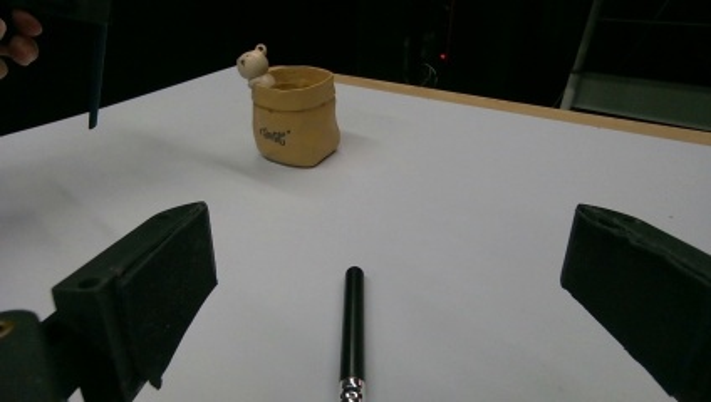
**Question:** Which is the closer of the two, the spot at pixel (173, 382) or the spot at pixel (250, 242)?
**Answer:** The spot at pixel (173, 382).

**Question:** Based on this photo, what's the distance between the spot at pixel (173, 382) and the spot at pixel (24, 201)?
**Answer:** About 26.8 centimeters.

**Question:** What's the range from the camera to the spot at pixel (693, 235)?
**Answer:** About 24.2 centimeters.

